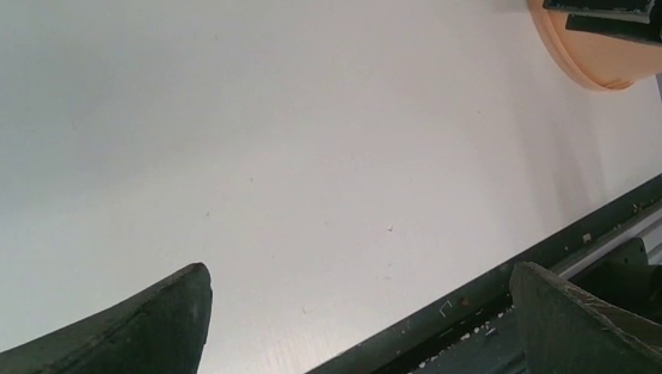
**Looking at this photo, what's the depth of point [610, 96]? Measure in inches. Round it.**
about 23 in

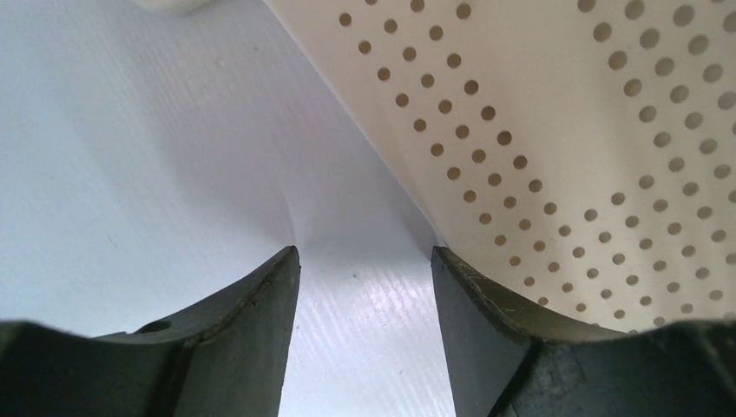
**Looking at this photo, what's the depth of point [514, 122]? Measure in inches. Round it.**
about 5 in

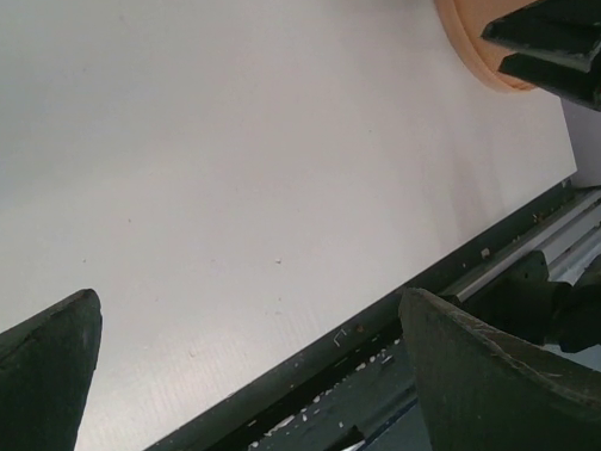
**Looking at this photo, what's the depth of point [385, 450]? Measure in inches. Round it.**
about 17 in

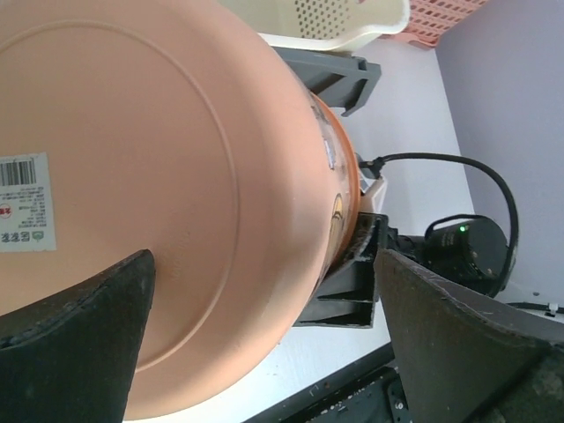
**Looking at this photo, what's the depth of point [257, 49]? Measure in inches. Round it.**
about 6 in

